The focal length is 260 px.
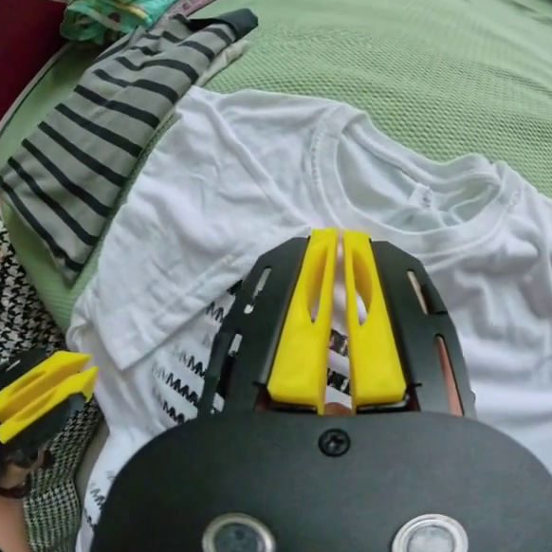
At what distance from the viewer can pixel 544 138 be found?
6.77 inches

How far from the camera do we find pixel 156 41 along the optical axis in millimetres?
296

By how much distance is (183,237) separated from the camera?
9.45 inches

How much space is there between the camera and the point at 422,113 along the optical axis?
0.211 meters

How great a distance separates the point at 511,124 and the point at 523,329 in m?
0.231

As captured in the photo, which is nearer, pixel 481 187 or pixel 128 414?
pixel 481 187

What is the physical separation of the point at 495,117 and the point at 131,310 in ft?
1.444

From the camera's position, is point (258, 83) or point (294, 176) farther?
point (258, 83)

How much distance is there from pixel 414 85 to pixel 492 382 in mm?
311

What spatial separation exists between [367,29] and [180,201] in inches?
13.93

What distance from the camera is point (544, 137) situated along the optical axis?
0.172 metres

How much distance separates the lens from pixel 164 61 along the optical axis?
25.1cm

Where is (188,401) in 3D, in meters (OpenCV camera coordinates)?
(-0.081, 0.110, 0.221)

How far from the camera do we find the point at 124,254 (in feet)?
0.857

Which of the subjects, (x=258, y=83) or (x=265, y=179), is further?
(x=258, y=83)

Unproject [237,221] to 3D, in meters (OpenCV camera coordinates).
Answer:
(-0.034, -0.046, 0.225)

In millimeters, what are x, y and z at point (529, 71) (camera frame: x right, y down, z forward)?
(365, -303, 191)

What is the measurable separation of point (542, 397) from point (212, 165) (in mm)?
364

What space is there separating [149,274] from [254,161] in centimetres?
14.6

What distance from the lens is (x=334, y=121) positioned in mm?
220

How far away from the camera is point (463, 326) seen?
0.554ft
